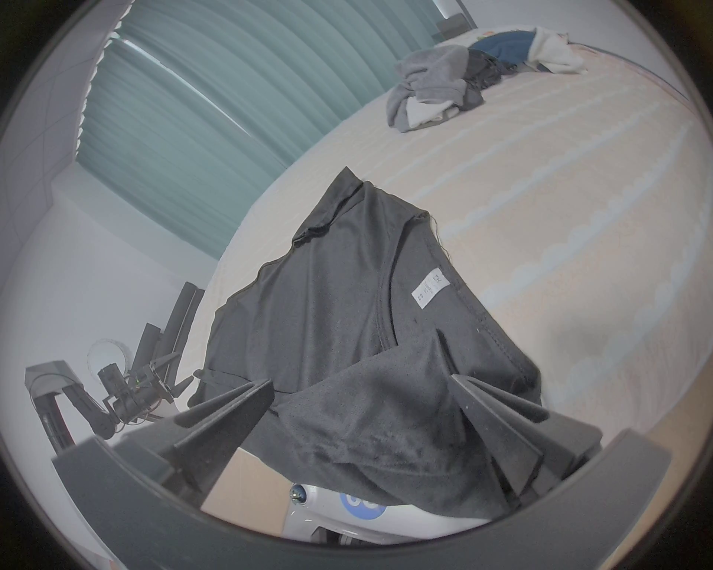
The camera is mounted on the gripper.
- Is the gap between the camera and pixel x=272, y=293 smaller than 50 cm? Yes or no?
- yes
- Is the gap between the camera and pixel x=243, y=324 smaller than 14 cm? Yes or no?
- no
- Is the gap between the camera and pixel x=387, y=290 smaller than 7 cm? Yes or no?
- no
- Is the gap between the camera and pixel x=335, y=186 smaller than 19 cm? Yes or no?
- no
